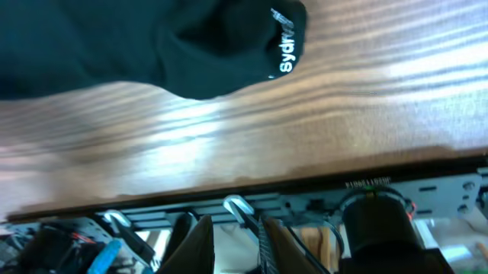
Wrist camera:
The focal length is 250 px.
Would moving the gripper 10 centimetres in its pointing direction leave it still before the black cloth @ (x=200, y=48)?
yes
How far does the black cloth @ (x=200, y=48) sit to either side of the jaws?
3.3 centimetres left
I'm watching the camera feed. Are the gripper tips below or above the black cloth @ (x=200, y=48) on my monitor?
below
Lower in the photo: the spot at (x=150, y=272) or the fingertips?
the spot at (x=150, y=272)
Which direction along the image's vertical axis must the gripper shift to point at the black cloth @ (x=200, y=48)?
up
